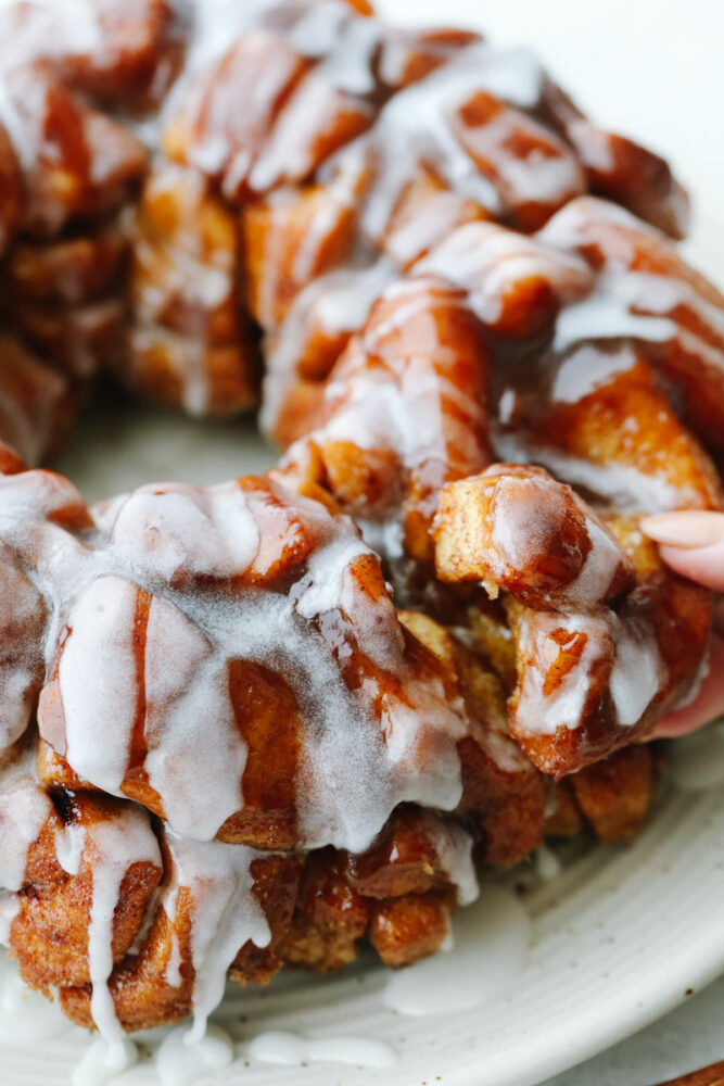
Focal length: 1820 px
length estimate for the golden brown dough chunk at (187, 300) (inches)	2
